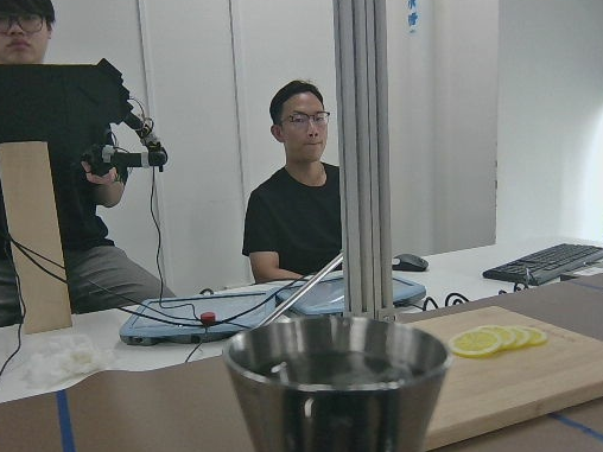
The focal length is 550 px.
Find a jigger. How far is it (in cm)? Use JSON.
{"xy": [337, 393], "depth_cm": 9.8}
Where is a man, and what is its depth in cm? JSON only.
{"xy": [292, 224], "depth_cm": 183.9}
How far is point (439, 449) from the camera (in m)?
0.444
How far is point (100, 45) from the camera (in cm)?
234.2
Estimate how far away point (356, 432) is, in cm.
10.2
